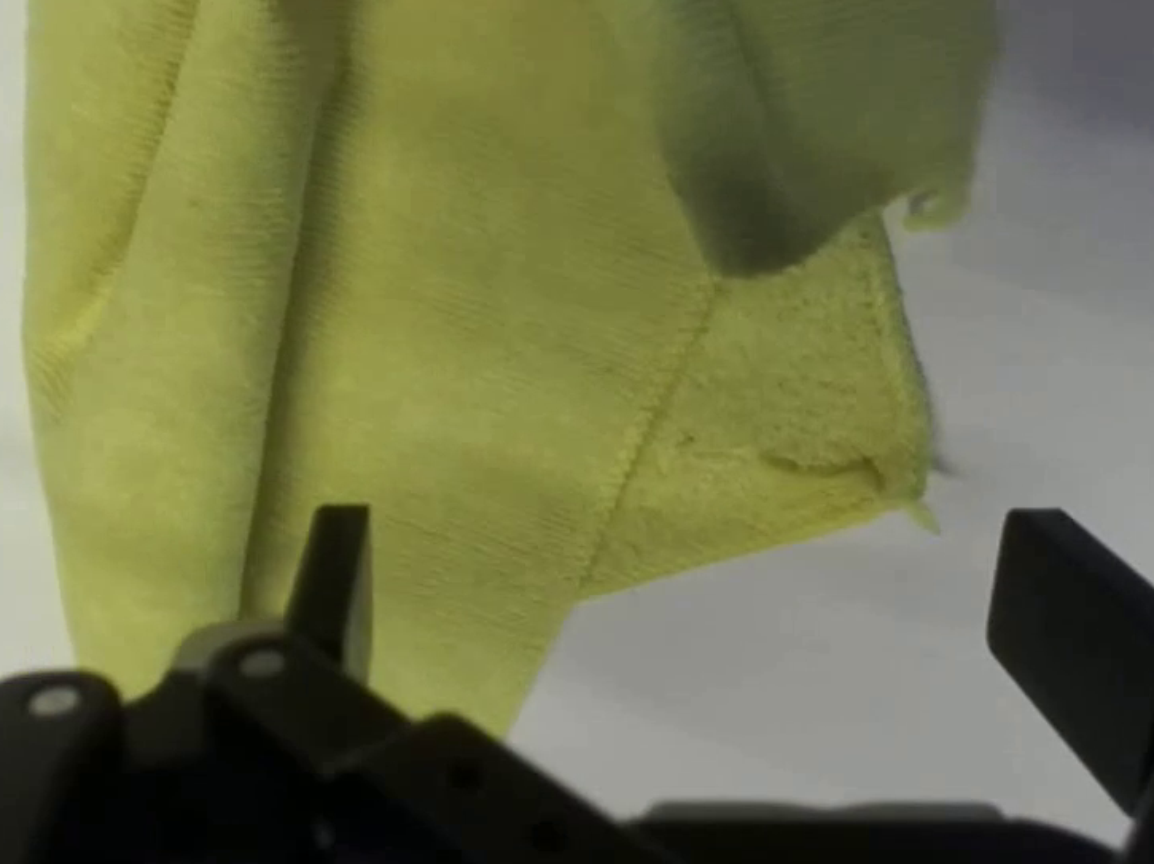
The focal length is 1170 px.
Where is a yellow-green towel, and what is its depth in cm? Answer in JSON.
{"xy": [486, 62], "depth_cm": 19.8}
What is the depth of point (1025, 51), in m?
0.192
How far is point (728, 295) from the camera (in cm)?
21.3
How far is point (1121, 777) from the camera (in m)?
0.132
